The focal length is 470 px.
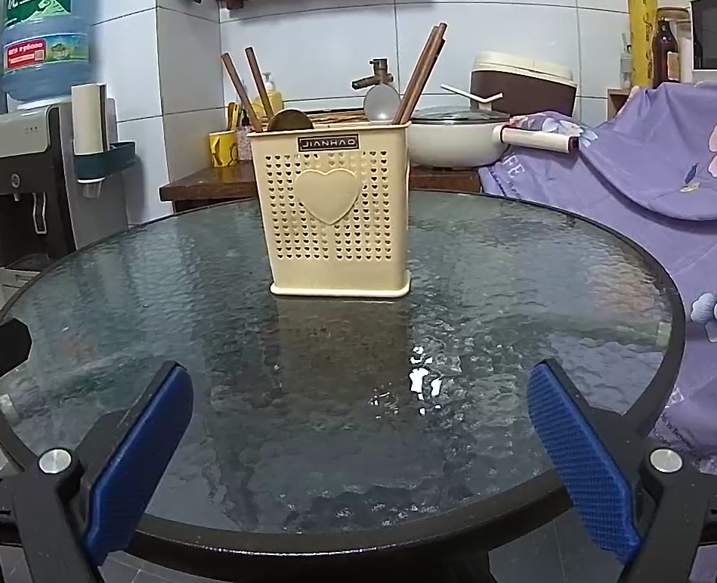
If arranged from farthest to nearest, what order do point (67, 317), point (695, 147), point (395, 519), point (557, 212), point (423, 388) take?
point (695, 147), point (557, 212), point (67, 317), point (423, 388), point (395, 519)

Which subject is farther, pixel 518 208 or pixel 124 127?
pixel 124 127

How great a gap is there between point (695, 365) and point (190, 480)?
2.289ft

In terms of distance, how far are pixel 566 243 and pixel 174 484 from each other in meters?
0.511

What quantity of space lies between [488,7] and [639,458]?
4.922 ft

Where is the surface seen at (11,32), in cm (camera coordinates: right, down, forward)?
(-88.7, -61.6, 79.1)

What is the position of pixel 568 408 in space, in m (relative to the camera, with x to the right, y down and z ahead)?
(0.045, 0.026, 0.092)

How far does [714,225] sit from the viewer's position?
24.00 inches

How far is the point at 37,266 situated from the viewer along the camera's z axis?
1.016m

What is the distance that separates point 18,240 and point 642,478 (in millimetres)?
1371

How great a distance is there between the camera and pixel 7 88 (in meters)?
0.873

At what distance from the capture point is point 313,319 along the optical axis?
0.407 m

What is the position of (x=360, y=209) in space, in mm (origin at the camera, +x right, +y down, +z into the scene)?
(1, -72, 404)

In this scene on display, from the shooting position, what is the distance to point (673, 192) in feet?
2.401

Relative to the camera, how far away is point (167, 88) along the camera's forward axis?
1.096 m

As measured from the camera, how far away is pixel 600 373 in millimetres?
295

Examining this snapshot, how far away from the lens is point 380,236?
0.411 meters

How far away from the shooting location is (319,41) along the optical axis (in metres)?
1.331

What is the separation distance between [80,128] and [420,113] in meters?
0.826

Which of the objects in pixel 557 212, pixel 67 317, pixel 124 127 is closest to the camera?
pixel 67 317

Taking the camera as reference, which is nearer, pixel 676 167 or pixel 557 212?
pixel 557 212

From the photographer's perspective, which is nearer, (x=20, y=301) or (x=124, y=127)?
(x=20, y=301)

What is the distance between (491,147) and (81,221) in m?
1.017
